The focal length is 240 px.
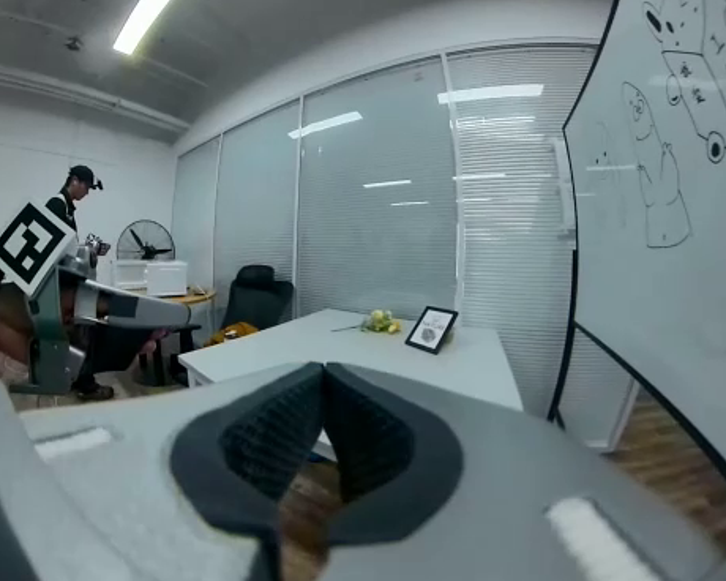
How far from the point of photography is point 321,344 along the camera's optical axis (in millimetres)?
968

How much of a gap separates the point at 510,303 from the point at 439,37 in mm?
1724

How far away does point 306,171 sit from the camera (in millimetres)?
1545

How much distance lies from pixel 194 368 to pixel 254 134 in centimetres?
202.1

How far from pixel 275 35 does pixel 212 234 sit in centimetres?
224.1

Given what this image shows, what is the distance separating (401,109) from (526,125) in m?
0.741

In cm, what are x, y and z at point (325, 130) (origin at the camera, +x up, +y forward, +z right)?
(113.7, 144.1, -23.8)

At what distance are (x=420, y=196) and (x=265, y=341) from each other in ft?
3.615

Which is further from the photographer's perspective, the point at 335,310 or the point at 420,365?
the point at 335,310

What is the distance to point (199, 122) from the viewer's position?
2.037 m

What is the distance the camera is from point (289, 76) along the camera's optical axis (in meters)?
1.486

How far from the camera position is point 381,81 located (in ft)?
4.072

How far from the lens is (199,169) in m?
2.088

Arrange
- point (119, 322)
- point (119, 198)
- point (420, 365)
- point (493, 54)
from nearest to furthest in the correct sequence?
1. point (119, 322)
2. point (420, 365)
3. point (493, 54)
4. point (119, 198)

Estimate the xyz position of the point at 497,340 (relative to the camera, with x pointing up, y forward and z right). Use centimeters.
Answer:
(-23.9, 106.2, 61.7)

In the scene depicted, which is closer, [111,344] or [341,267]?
[111,344]

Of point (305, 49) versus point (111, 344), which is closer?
point (111, 344)

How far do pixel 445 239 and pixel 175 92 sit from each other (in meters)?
3.969

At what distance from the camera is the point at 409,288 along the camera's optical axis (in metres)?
1.388

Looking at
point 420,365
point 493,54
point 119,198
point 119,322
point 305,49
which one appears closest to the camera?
point 119,322

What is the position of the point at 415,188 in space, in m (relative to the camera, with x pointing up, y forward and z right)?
(0.573, 1.289, 0.318)

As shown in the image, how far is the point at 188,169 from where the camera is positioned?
7.201ft

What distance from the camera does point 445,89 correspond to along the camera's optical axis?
1113mm
